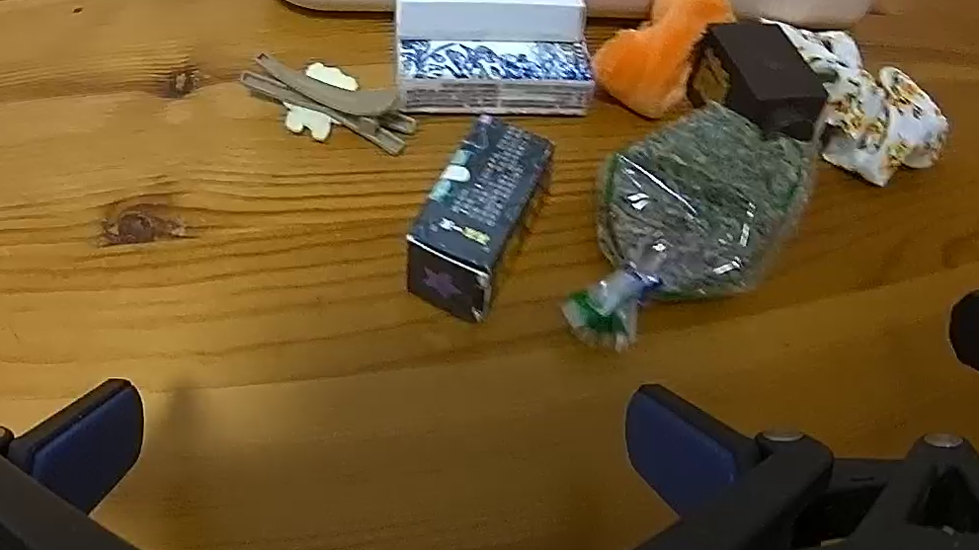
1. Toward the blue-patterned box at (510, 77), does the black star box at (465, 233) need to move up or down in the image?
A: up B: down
A: up
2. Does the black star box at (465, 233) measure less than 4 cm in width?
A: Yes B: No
A: Yes
